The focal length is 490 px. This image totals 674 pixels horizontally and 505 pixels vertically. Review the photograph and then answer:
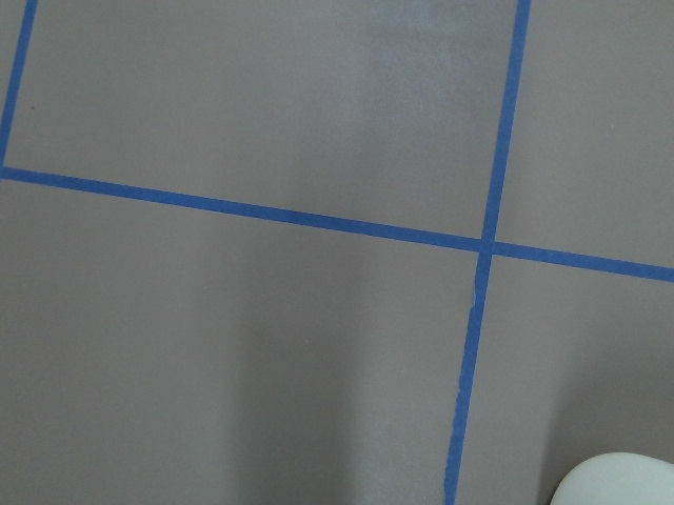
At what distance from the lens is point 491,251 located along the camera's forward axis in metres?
0.366

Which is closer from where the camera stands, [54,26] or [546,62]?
[546,62]

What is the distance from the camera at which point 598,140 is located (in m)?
0.363

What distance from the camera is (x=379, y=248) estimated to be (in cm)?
37.3

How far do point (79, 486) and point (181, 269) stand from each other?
18.9cm

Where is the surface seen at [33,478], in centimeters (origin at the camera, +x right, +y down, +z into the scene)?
(-24.3, 18.1, 38.6)

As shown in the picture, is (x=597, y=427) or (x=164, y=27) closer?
(x=597, y=427)

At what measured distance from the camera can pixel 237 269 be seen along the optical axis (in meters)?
0.381

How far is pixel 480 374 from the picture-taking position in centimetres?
36.1

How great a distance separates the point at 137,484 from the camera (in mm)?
379

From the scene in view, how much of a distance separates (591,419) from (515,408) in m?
0.054

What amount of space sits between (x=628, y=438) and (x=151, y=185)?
16.05 inches

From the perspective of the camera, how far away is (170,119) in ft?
1.288

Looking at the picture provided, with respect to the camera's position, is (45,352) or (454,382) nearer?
(454,382)

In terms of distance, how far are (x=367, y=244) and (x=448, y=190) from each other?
0.242ft

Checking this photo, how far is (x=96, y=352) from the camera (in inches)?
15.25

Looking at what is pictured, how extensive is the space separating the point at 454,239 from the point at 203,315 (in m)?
0.202

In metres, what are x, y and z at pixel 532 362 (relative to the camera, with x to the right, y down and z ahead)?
(0.143, 0.082, 0.359)

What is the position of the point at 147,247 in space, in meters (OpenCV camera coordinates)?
(-0.152, -0.003, 0.388)

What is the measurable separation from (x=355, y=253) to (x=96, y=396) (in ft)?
0.770

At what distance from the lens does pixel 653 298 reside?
0.354 meters
